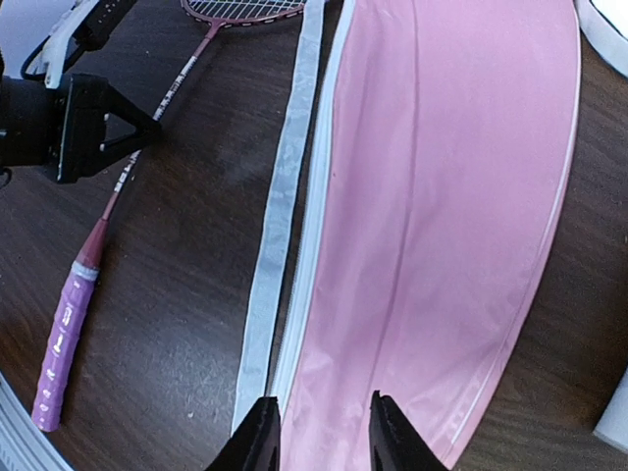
In the end effector's own frame, reaching the pink cover at [456, 107] takes a move of 9.5 centimetres right, 8.4 centimetres up and 16.5 centimetres forward.
In this image, the pink racket handle at [77, 291] sits on the gripper's left.
The gripper's remaining advance to be level with the pink racket handle at [77, 291] is 11.9 centimetres.
